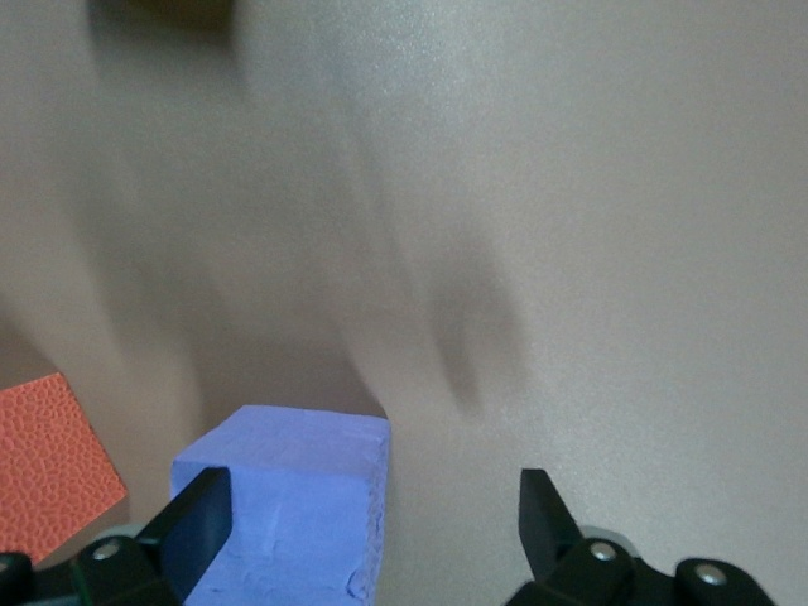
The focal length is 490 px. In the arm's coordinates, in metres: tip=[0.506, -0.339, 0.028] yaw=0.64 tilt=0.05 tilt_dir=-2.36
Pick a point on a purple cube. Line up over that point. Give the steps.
Purple cube: at (284, 505)
Where the gripper would land: (377, 493)
Error right in the picture ≈ -0.025 m
Error up in the picture ≈ 0.007 m, after correcting for the viewing angle (in raw pixels, the point is below the landing spot)
Picture right, in the arm's axes = (cos(yaw), sin(yaw)) = (cos(0.64), sin(0.64)) = (0.802, 0.597)
Picture up, in the arm's axes = (-sin(yaw), cos(yaw)) = (-0.597, 0.802)
Move = error right × picture right + error up × picture up = -0.025 × (0.802, 0.597) + 0.007 × (-0.597, 0.802) = (-0.024, -0.009) m
New position = tip + move = (0.506, -0.339) + (-0.024, -0.009) = (0.482, -0.348) m
Distance to move = √((-0.024)² + (-0.009)²) = 0.026 m
Lined up before the move (within 0.02 m)? 0.026 ≥ 0.02, so no
